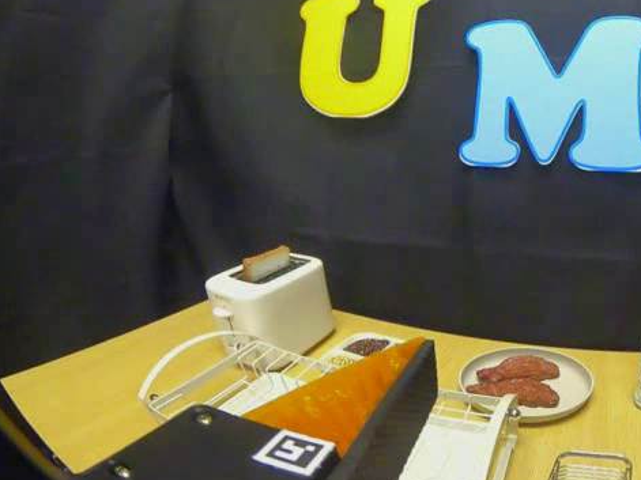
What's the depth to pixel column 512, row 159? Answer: about 70.1 centimeters
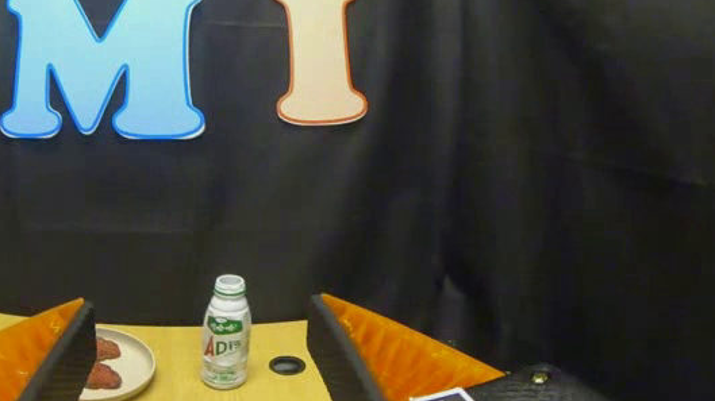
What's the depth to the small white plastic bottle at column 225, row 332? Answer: about 50.6 centimeters
